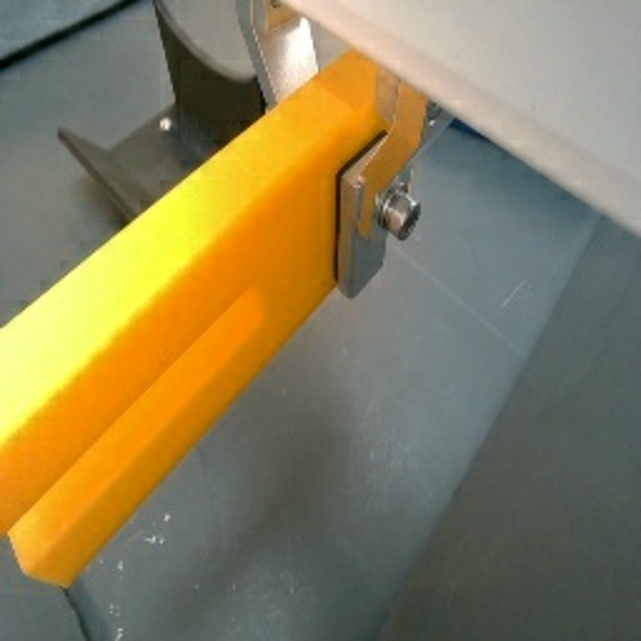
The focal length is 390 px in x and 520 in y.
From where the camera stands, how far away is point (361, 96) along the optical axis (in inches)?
4.97

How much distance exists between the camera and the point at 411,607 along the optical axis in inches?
6.92

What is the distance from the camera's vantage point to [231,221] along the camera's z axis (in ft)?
0.349

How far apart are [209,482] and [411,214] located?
0.510 ft

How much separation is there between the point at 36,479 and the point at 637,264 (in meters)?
0.308

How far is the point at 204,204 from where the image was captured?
10.9 cm

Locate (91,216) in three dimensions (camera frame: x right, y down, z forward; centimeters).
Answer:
(-17.2, -6.0, 30.0)

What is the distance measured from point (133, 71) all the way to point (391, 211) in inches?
14.38

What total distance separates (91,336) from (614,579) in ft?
0.580

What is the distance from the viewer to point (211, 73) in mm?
289

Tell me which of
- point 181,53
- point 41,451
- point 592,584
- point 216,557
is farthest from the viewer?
point 181,53

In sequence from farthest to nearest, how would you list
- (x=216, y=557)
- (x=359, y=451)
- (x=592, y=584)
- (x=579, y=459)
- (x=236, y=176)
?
(x=359, y=451) → (x=216, y=557) → (x=579, y=459) → (x=592, y=584) → (x=236, y=176)

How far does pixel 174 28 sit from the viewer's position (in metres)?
0.300

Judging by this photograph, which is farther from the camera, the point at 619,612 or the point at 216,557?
the point at 216,557

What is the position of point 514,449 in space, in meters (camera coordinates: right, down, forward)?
(0.104, 0.050, 0.200)

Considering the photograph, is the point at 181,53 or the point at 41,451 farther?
the point at 181,53

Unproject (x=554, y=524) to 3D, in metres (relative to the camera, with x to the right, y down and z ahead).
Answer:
(0.100, 0.064, 0.161)

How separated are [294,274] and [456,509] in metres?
0.131

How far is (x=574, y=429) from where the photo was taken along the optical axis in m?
0.185

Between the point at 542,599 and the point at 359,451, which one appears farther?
the point at 359,451

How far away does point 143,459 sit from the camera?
0.119m

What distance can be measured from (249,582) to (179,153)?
25.0 centimetres

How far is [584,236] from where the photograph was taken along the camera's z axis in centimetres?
29.5
